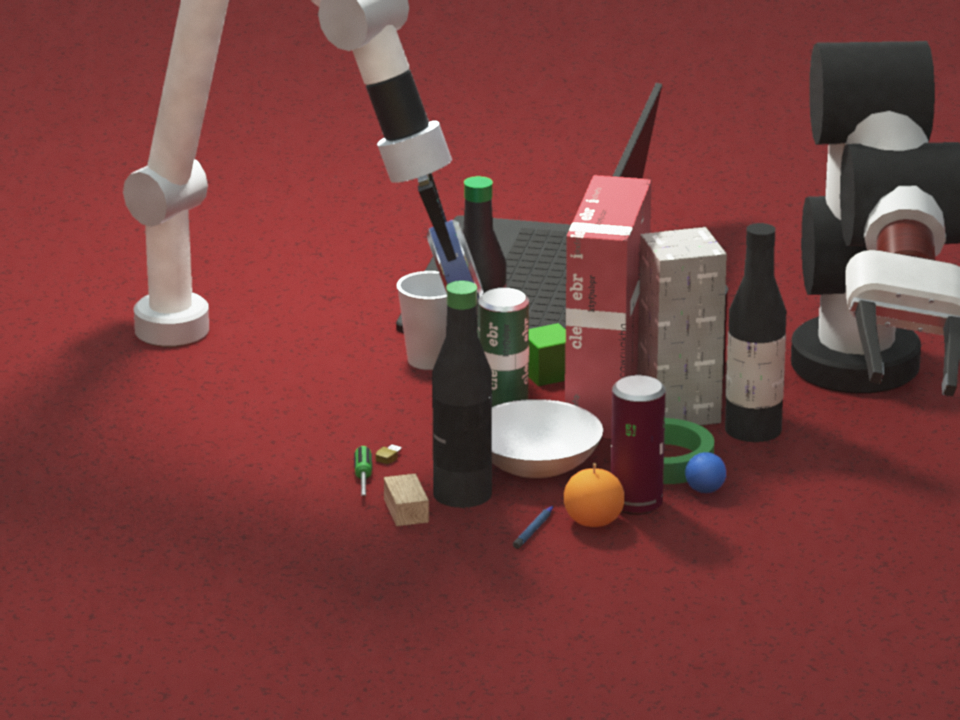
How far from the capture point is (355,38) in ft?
10.964

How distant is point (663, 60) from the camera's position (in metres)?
4.495

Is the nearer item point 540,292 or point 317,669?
point 317,669

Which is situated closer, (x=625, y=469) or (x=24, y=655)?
(x=24, y=655)

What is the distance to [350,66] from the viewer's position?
447.6 centimetres

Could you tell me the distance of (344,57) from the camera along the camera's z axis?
4.507 m

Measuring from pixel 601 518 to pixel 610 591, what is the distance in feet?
0.369

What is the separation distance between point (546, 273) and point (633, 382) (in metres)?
0.551

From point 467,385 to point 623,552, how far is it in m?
0.226

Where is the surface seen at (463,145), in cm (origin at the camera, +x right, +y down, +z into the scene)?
(-2.1, -27.3, 422.3)

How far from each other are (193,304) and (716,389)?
0.613m

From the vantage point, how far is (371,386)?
360.3cm

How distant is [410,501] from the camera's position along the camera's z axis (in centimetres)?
331.4

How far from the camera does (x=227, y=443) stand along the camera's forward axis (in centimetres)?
348.2

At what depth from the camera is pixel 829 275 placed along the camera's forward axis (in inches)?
139.34

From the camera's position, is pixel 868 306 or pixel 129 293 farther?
pixel 129 293

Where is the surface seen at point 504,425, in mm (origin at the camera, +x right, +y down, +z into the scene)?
(26, 68, 3471)
